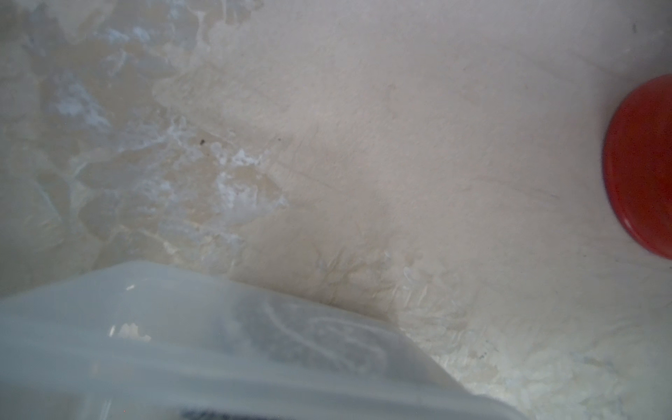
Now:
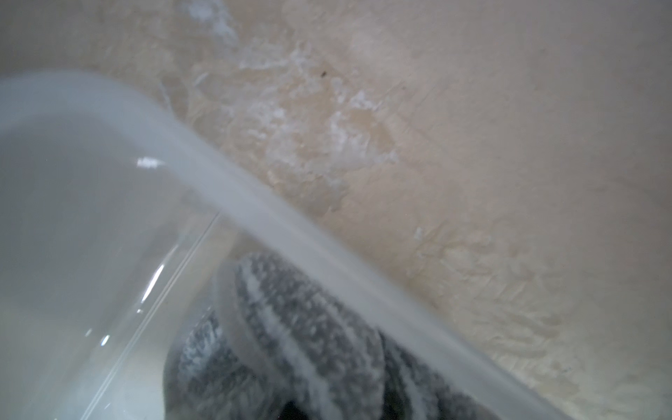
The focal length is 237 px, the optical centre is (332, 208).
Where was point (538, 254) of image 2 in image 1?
[432, 257]
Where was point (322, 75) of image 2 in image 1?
[201, 142]
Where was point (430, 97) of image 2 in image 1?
[305, 142]
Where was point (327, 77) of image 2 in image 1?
[206, 144]
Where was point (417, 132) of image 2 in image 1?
[300, 175]
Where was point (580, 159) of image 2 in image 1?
[445, 168]
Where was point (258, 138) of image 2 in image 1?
[148, 213]
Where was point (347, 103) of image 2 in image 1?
[229, 163]
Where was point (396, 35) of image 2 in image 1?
[263, 95]
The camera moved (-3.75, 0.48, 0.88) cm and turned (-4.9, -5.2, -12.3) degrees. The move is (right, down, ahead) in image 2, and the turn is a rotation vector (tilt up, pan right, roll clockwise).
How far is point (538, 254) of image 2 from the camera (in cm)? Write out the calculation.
Match in image 1: (432, 257)
Lens distortion: small
Corrected for the turn = (432, 257) rotated by (4.9, 5.2, 12.3) degrees = (445, 261)
Parallax in x = 445 - 538 = -93 px
Pixels from centre = 445 - 332 = 113 px
Depth = (focal length · move right - pixels from centre · move ahead) / parallax = (237 · (-3.75) - 113 · 0.88) / (-93) = (-888.75 - 99.44) / (-93) = -988.19 / (-93) = 10.6 cm
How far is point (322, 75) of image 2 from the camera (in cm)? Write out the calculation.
Match in image 1: (201, 142)
Lens distortion: small, but non-square pixels can throw off triangulation
Estimated depth ≈ 10.0 cm
